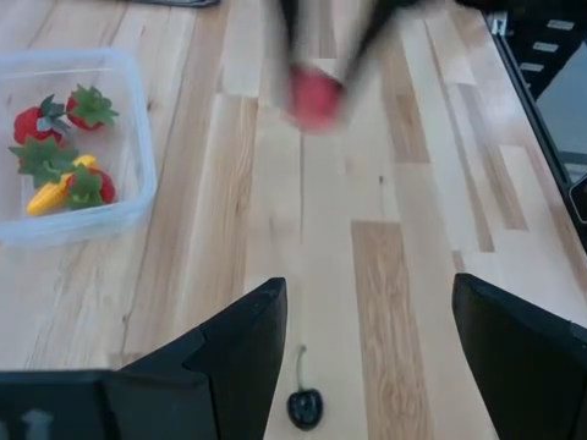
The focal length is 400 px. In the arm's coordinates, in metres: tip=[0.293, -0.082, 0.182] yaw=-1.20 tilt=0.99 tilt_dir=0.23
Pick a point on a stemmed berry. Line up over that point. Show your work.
Stemmed berry: at (303, 405)
Where the gripper would land: (290, 418)
Error right in the image ~ 0.009 m
Error up in the image ~ 0.008 m
Image right, in the arm's axes = (cos(yaw), sin(yaw)) = (cos(-1.20), sin(-1.20)) = (0.362, -0.932)
Image up, in the arm's axes = (-sin(yaw), cos(yaw)) = (0.932, 0.362)
Move = error right * image right + error up * image up = 0.009 * (0.362, -0.932) + 0.008 * (0.932, 0.362) = (0.011, -0.005) m
Target = tip + move = (0.293, -0.082) + (0.011, -0.005) = (0.304, -0.087) m
Length of the move = sqrt(0.011**2 + (-0.005)**2) = 0.012 m
Lined up before the move (within 0.02 m)? 0.012 < 0.02, so yes
